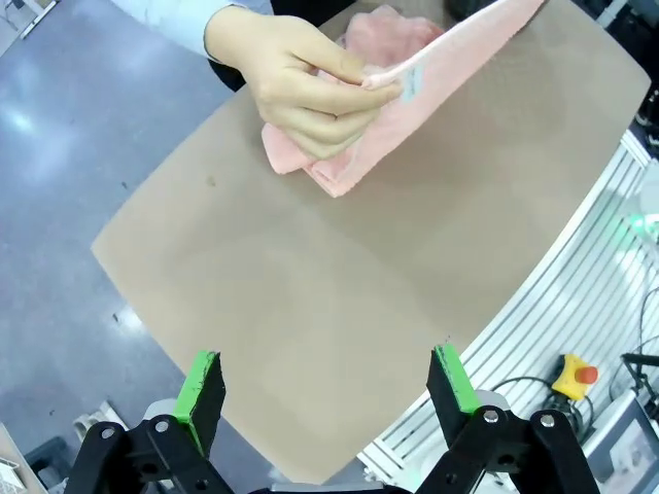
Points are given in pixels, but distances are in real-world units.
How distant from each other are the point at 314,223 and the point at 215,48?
34.7 centimetres

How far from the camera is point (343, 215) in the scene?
0.589m

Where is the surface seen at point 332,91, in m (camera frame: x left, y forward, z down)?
(-0.003, 0.233, -0.108)

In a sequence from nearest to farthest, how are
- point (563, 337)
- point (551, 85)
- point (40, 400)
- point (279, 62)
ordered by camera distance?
point (279, 62)
point (551, 85)
point (563, 337)
point (40, 400)

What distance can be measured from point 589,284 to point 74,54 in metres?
2.719

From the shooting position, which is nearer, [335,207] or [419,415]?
[335,207]

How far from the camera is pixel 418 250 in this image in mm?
577

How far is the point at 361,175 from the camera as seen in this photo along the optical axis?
58.6cm

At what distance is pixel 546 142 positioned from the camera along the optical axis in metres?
0.589

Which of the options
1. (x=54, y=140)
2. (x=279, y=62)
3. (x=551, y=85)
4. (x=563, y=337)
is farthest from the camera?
(x=54, y=140)

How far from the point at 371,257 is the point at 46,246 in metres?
1.811

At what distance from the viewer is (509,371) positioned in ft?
2.236

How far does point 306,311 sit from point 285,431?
0.202 m

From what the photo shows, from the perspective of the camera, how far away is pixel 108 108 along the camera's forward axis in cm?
162.0

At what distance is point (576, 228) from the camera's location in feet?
2.327

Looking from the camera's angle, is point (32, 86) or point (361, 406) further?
point (32, 86)

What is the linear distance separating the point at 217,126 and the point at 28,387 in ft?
6.328

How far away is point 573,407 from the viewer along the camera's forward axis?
645mm

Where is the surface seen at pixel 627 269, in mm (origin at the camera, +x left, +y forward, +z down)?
(-720, 690, 38)

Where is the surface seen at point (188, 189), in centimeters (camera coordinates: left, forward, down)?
(24.0, 60.8, -10.9)

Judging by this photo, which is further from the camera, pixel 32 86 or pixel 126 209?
pixel 32 86

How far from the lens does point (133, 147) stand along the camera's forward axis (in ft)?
5.184

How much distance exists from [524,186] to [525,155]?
60 millimetres
